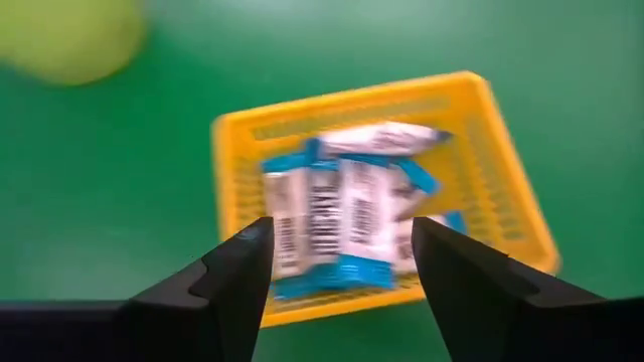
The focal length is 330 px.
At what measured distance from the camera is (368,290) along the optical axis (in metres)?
0.171

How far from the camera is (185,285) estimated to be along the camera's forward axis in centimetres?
6.2

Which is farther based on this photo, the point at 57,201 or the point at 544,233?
the point at 57,201

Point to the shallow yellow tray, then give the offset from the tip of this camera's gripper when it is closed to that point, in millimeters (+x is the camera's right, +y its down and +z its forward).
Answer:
(352, 96), offset (7, -66, 74)

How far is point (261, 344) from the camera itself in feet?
0.649

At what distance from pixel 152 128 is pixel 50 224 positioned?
0.099 m

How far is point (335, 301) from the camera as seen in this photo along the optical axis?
6.42 inches

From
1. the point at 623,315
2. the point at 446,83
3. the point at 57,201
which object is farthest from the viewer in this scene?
the point at 57,201

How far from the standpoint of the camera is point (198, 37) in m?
0.281

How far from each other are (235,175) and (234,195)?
0.50 inches

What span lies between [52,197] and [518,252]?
1.017ft

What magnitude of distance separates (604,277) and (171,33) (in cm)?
36.8

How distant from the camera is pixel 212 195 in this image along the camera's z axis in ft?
0.760

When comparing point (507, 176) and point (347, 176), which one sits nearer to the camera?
point (507, 176)

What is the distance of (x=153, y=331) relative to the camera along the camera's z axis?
1.52 inches

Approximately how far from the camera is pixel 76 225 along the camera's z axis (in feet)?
0.758

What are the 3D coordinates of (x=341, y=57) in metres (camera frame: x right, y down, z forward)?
(0.017, -0.099, 0.263)

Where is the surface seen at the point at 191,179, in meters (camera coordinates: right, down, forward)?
(-0.094, 0.000, 0.237)
